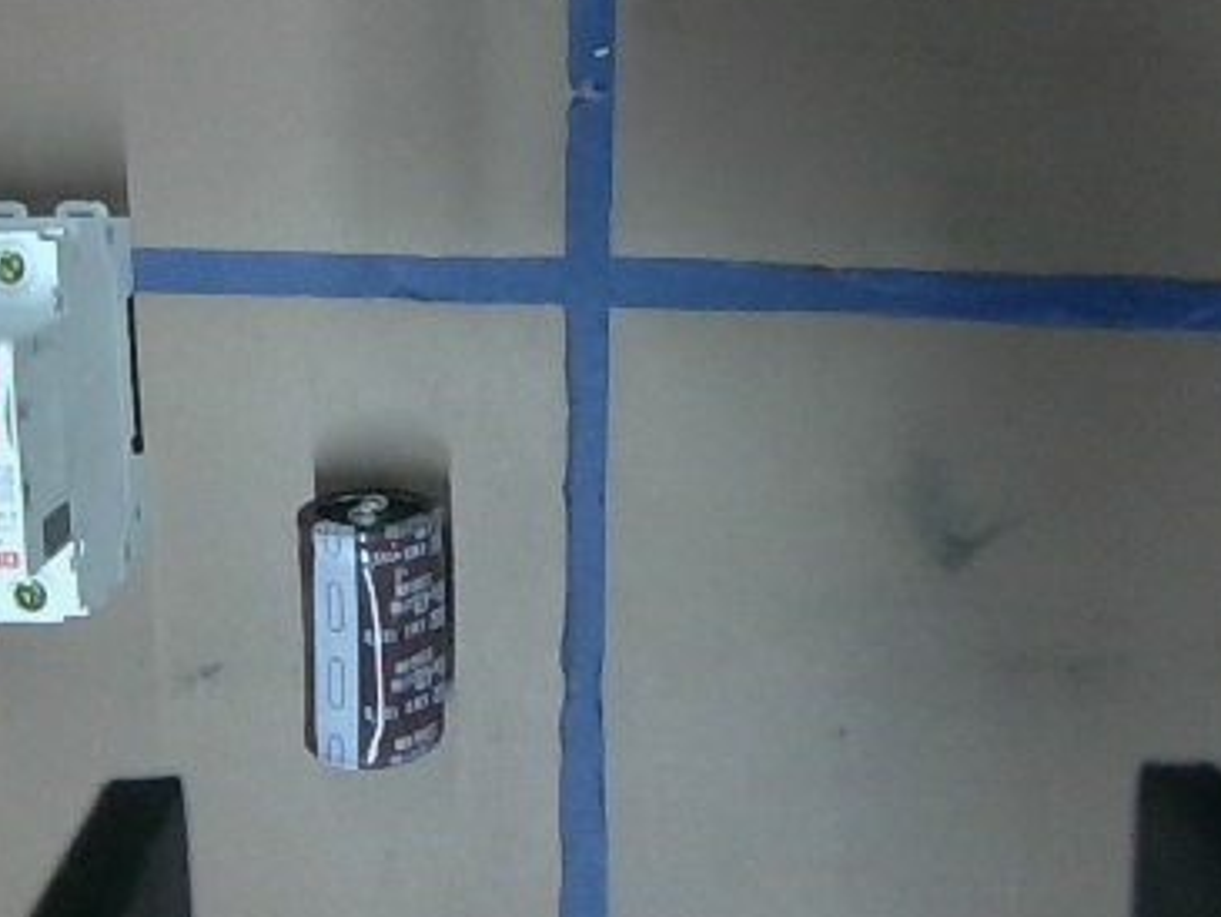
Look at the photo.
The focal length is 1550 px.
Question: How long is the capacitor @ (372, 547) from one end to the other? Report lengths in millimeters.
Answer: 57 mm

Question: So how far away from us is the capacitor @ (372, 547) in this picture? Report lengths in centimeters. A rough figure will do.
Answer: 31 cm

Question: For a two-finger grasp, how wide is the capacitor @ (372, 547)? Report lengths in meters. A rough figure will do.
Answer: 0.03 m

